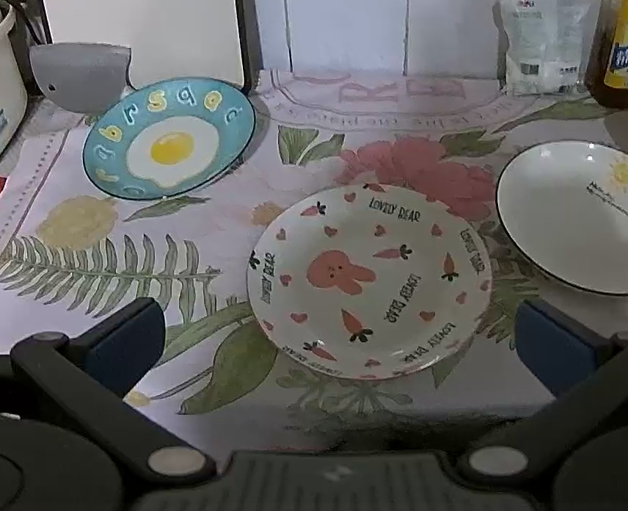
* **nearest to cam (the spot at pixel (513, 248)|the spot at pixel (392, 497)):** The spot at pixel (392, 497)
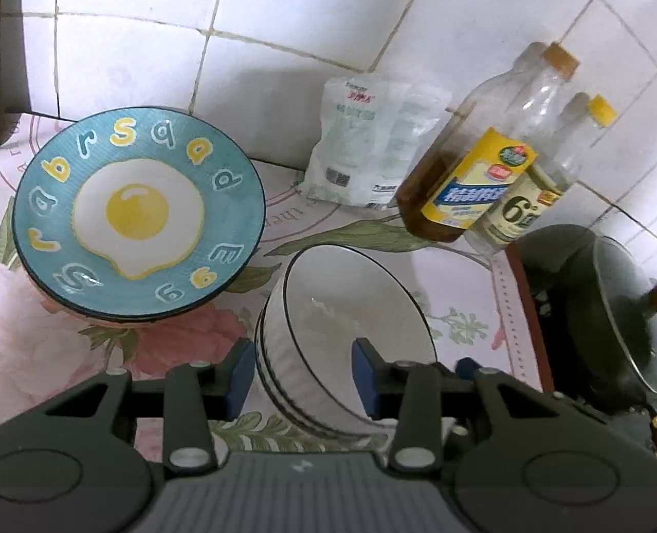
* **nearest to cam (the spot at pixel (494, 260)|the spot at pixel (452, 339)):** The spot at pixel (452, 339)
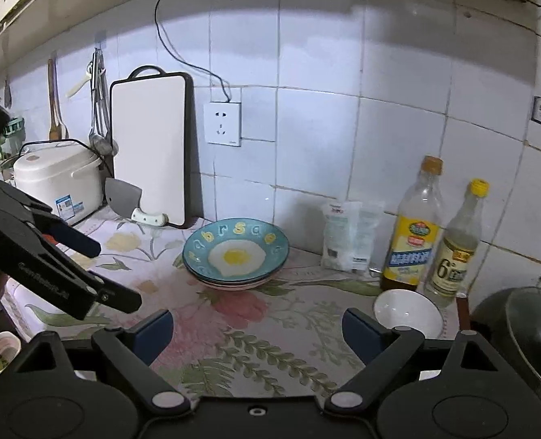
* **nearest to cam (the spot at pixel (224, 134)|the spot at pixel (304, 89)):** The spot at pixel (304, 89)
